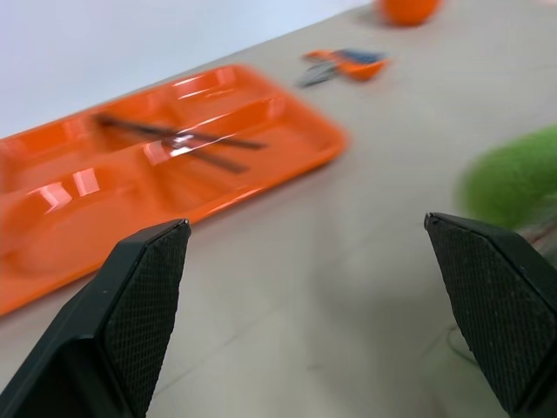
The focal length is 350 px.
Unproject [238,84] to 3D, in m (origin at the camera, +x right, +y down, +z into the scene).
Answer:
(-0.054, -0.155, 0.430)

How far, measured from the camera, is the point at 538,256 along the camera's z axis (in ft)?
0.22

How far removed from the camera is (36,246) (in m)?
0.29

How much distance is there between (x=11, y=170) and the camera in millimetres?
368

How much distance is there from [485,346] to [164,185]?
0.933 feet

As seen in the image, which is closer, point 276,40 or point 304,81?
point 304,81

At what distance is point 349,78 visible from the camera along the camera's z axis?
421 millimetres

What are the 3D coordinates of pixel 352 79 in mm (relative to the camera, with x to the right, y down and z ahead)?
(86, -158, 419)

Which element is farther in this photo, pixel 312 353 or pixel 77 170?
pixel 77 170

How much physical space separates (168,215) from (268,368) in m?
0.15

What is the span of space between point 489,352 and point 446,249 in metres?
0.03

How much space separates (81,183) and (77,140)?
11.1 centimetres

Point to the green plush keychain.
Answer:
(513, 179)

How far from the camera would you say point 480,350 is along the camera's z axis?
76 mm

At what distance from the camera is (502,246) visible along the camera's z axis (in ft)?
0.23

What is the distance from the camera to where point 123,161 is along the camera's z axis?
0.999ft

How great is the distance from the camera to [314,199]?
0.919 ft
